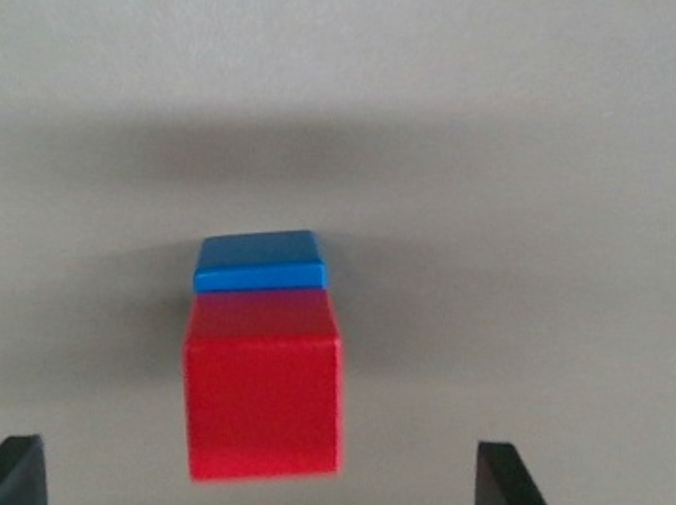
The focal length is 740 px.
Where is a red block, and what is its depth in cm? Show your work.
Location: (262, 383)
Edge pixels: (260, 292), (268, 475)
Size in the image = sqrt((268 - 260)^2 + (475 - 292)^2) = 183 px
True size: about 6.2 cm
Depth = focal length * true size / size in the image = 740 * 6.2 / 183 = 25.1 cm
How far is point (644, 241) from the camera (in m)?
0.336
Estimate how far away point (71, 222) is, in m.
0.311
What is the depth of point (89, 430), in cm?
32.9
